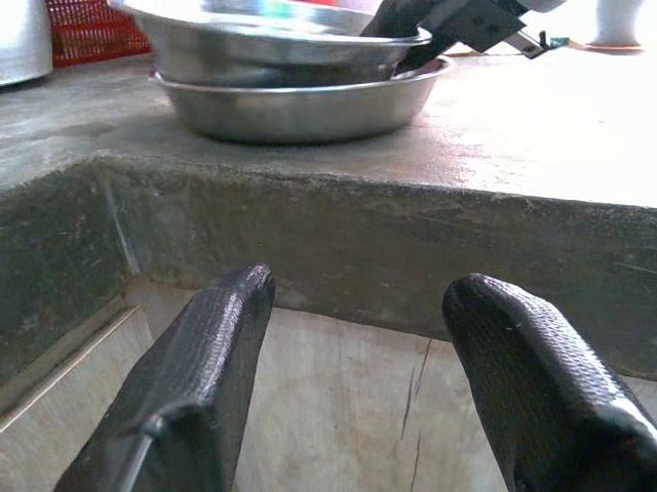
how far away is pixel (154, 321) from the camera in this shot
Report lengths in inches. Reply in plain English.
Somewhere near 10.3 inches.
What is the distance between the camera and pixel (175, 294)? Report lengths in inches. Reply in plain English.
Around 9.7 inches.
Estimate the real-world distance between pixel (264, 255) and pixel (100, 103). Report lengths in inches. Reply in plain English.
That's roughly 8.6 inches.
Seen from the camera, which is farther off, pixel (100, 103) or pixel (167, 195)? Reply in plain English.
Looks like pixel (100, 103).
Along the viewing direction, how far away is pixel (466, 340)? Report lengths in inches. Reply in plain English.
Around 3.6 inches.
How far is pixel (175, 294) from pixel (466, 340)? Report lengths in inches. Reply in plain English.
About 7.8 inches apart.
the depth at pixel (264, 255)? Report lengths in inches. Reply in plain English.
I'd estimate 8.0 inches.
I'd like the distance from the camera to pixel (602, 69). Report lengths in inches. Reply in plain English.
Somewhere near 15.1 inches.
